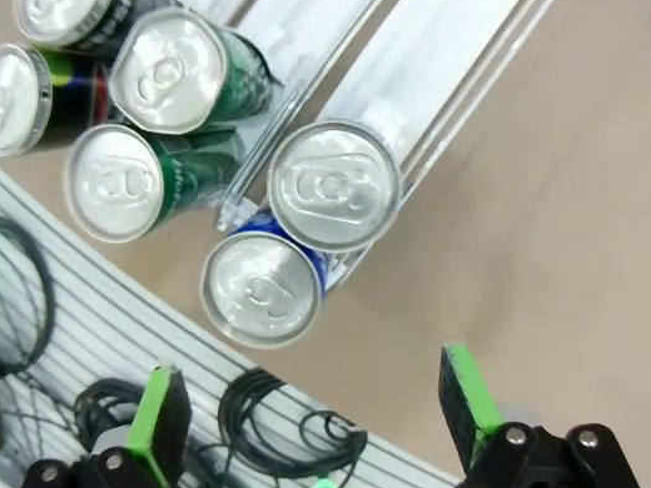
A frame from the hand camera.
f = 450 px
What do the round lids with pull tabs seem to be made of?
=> Shiny metal, likely aluminum
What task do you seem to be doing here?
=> Probably picking up or arranging drink cans
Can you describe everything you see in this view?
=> I see several drink cans from above, some green and one with a blue side, grouped around clear and white rail-like pieces on a tan surface. At the bottom are two black gripper fingers with bright green parts. Coils of dark cable lie on a pale, striped surface at the lower left.
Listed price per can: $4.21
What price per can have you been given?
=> $4.21
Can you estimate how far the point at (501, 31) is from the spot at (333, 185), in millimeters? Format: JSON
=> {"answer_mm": 200}
